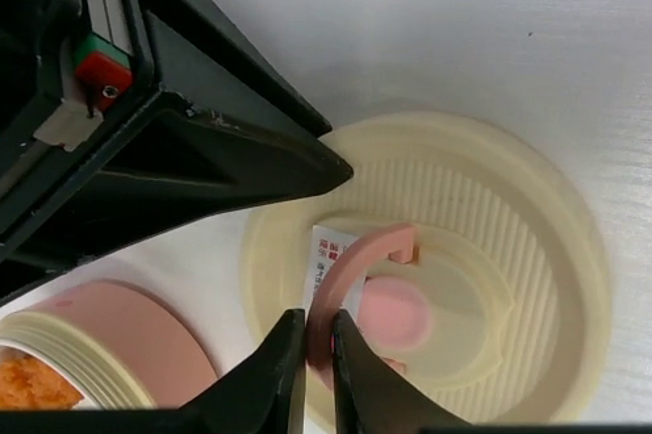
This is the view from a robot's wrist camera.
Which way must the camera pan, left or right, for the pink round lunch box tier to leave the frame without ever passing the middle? Right
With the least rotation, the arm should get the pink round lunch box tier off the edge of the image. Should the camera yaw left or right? Right
